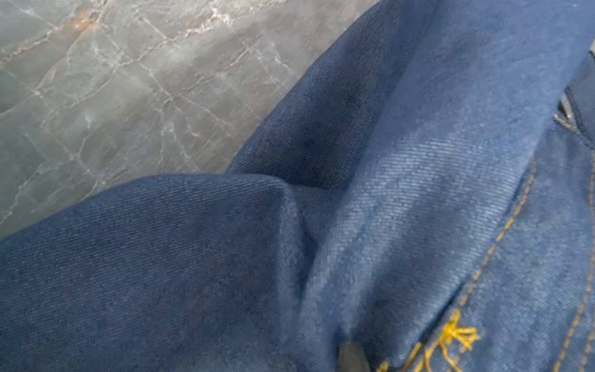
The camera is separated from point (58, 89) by 0.17 meters.
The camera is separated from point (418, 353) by 0.10 meters.
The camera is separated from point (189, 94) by 0.18 meters.
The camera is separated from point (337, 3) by 0.20 meters.
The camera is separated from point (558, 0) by 0.14 meters.
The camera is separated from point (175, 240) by 0.15 meters.
